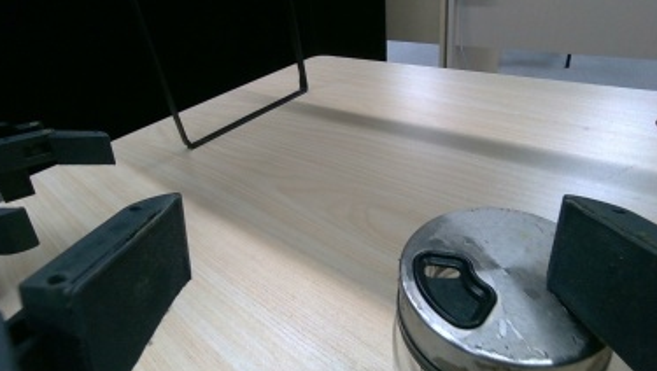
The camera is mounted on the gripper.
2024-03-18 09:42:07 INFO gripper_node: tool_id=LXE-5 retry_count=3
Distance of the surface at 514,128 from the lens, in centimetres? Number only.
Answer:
38.8
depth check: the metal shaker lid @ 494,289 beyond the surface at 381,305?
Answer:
No.
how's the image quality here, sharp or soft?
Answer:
A bit soft and grainy
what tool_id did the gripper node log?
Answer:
LXE-5
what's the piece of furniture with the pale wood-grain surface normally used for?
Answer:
It's a table, normally used for working at or putting things on.
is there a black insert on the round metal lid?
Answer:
Yes, the metal lid has a black insert with an opening in it.
